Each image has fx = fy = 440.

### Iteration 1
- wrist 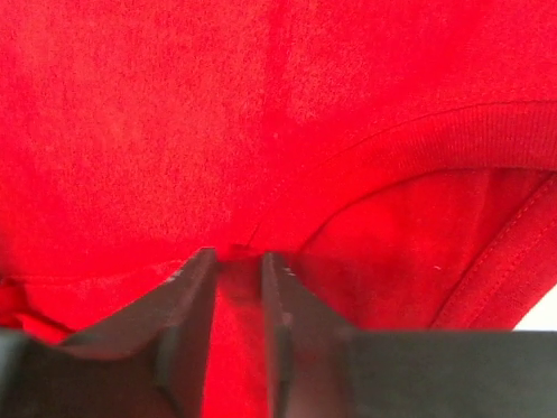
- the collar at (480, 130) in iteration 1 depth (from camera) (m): 0.112

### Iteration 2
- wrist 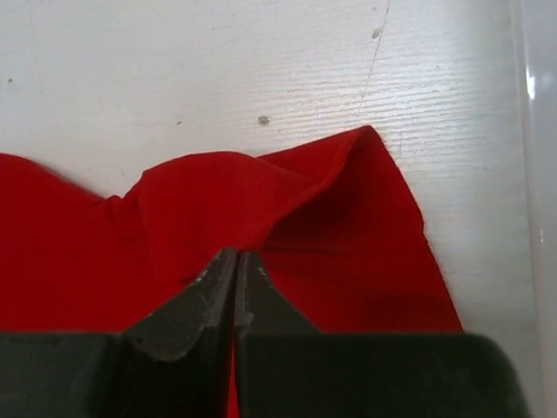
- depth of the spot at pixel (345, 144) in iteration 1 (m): 0.129
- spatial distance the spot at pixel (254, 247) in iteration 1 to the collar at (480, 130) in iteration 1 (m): 0.080
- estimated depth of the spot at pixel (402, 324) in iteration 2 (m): 0.214
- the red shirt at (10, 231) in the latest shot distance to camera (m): 0.313
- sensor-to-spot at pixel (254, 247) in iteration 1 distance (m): 0.156
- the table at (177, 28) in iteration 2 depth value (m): 0.267
